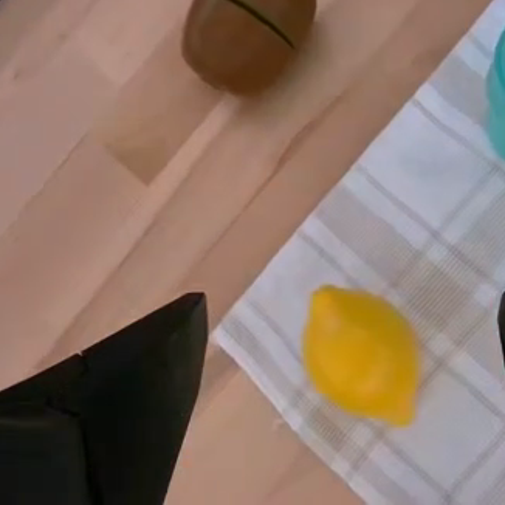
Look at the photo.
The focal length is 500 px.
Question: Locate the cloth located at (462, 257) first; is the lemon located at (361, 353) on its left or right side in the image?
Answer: Left.

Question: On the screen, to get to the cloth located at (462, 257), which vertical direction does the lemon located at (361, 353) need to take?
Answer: Up.

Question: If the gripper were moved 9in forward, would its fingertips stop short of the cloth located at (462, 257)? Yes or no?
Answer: No.

